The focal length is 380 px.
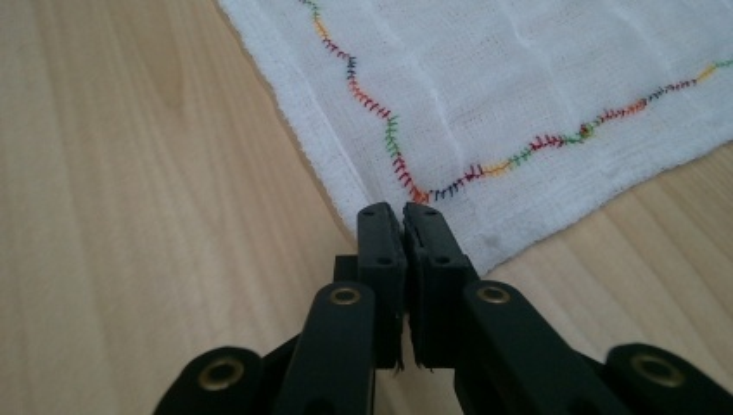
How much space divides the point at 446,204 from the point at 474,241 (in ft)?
0.048

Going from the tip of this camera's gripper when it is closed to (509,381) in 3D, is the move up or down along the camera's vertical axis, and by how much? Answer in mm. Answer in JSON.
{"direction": "down", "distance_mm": 16}

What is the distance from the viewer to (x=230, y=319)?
105 millimetres

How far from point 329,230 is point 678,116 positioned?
13.8cm

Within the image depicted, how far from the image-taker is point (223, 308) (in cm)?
10.6

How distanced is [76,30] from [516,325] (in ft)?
0.614

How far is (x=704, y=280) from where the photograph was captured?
0.115 m

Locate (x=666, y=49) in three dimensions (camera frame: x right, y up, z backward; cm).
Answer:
(12.6, 6.6, -15.5)

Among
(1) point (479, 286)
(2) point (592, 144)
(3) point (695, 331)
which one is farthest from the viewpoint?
(2) point (592, 144)

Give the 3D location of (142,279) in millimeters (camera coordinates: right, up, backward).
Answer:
(-65, -21, -109)

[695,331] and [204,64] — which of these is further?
[204,64]

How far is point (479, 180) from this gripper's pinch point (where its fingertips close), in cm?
3.7

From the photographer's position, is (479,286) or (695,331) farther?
(695,331)

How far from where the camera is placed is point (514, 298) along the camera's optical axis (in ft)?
0.225

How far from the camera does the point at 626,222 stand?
12.2 cm

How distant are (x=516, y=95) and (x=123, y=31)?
15.6 centimetres

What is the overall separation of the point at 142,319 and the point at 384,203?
2.95 inches

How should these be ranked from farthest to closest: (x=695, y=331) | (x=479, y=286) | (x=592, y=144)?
1. (x=592, y=144)
2. (x=695, y=331)
3. (x=479, y=286)

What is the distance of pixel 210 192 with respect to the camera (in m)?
0.121

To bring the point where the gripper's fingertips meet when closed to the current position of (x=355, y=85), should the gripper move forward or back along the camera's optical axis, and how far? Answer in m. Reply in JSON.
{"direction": "forward", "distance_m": 0.027}

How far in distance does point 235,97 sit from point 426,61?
0.073 metres

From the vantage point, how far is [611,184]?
127 millimetres

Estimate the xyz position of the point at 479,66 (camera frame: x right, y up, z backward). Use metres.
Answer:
(0.045, 0.055, -0.145)

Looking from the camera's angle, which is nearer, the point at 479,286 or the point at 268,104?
the point at 479,286

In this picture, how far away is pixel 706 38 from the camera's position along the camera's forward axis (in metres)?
0.159

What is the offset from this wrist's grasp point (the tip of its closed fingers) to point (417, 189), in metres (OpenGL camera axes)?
(0.008, 0.014, -0.008)

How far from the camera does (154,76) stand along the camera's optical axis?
13.9 centimetres
